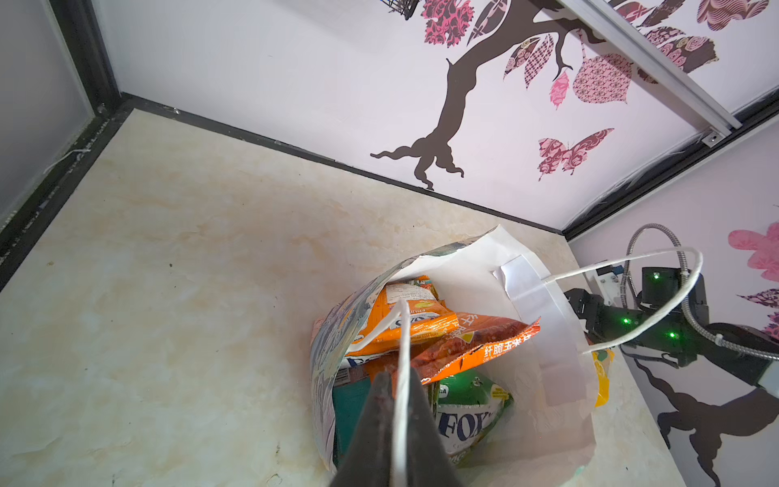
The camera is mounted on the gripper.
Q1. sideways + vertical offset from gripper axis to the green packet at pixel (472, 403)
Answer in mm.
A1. right by 69 millimeters, then down by 141 millimeters

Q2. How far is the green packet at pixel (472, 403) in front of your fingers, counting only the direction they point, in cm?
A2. 8.6 centimeters

